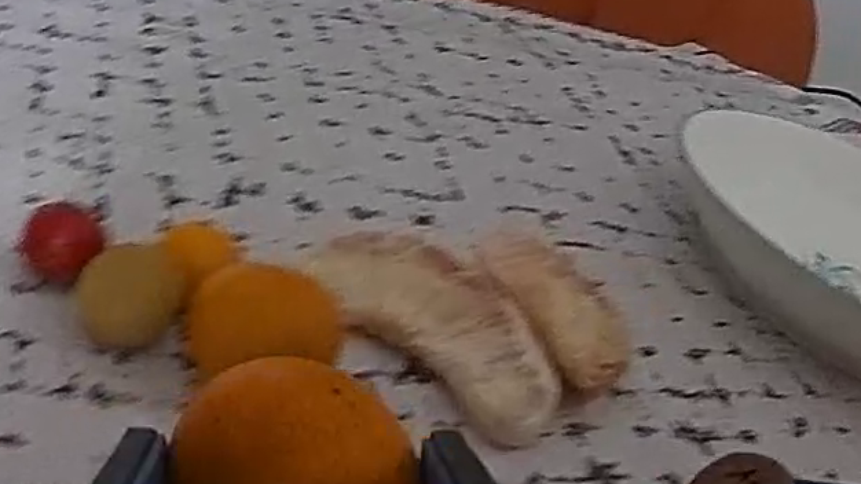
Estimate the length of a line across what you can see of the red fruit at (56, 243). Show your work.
Real size: about 2.4 cm
Endpoints: (30, 272), (89, 207)
Apparent size = sqrt((89 - 30)^2 + (272 - 207)^2) = 88 px
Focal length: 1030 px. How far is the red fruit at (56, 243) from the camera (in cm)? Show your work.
Distance from the camera = focal length * real size / apparent size = 1030 * 2.4 / 88 = 28.1 cm
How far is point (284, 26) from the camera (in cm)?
49.6
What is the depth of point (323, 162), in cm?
37.1
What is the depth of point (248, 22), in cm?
49.0
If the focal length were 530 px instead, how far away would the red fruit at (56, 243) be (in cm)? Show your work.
Distance from the camera = focal length * real size / apparent size = 530 * 2.4 / 88 = 14.5 cm
